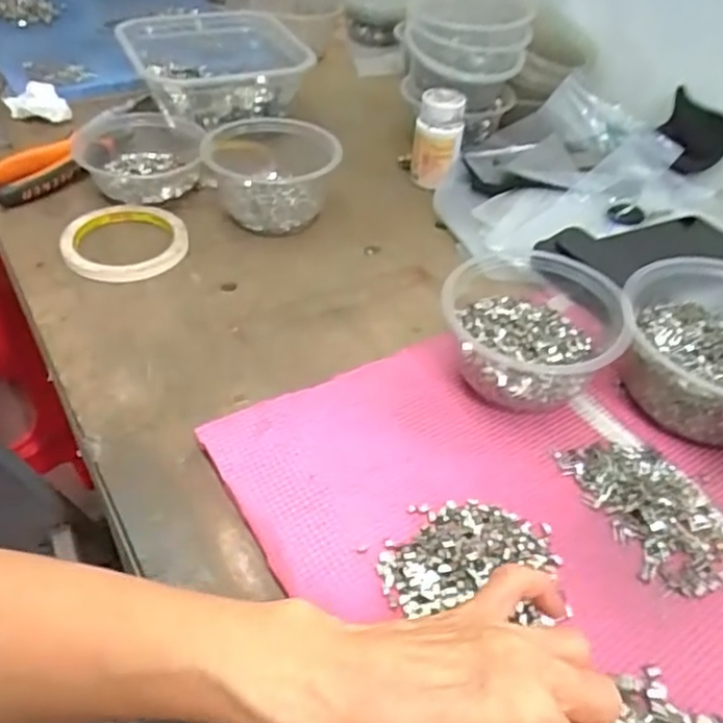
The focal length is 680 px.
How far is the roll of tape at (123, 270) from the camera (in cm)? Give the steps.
Endpoints: (58, 244), (189, 244)
Real size ≈ 10.7 cm
Size in the image = 189 - 58 = 131 px
Distance from the camera = focal length · real size / size in the image = 680 · 10.7 / 131 = 55.5 cm
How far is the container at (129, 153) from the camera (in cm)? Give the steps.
Endpoints: (72, 156), (200, 156)
Real size ≈ 11.8 cm
Size in the image = 200 - 72 = 128 px
Distance from the camera = focal length · real size / size in the image = 680 · 11.8 / 128 = 62.7 cm
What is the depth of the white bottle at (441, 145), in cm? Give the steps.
Endpoints: (444, 87), (430, 189)
Real size ≈ 9.7 cm
Size in the image = √((444 - 430)² + (189 - 87)²) = 103 px
Distance from the camera = focal length · real size / size in the image = 680 · 9.7 / 103 = 64.0 cm
